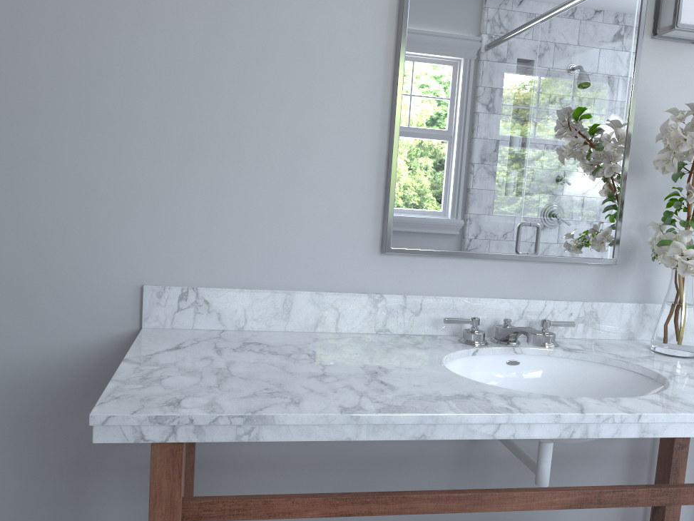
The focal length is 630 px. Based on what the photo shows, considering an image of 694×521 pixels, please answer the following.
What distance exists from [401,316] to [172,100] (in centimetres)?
81

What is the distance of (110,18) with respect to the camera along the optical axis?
1529 mm

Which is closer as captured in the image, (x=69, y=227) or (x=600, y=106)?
(x=69, y=227)

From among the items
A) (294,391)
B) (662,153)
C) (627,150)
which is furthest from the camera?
(627,150)

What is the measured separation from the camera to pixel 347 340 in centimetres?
162

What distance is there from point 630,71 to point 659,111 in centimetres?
16

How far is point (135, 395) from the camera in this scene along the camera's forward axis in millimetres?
1104

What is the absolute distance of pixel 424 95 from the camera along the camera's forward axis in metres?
1.66

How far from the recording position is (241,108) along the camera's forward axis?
161 centimetres

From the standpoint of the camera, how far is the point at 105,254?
5.21 feet

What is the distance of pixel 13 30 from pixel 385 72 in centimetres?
90

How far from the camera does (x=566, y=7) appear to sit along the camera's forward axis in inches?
67.2

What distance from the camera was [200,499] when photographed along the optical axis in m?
1.11

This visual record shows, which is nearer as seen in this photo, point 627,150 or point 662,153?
point 662,153

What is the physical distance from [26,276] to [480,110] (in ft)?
4.05

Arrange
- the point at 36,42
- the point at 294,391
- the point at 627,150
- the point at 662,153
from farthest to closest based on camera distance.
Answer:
the point at 627,150 → the point at 662,153 → the point at 36,42 → the point at 294,391

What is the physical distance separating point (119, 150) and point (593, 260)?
132 cm

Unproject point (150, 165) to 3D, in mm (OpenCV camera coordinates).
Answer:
(-490, -238, 1585)

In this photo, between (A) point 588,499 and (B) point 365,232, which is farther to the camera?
(B) point 365,232

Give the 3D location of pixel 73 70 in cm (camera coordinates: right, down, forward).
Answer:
(-66, -46, 153)

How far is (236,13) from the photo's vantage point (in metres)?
1.58

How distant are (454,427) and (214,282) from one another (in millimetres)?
785

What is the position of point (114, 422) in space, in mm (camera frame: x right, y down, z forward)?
(-371, 259, 1011)
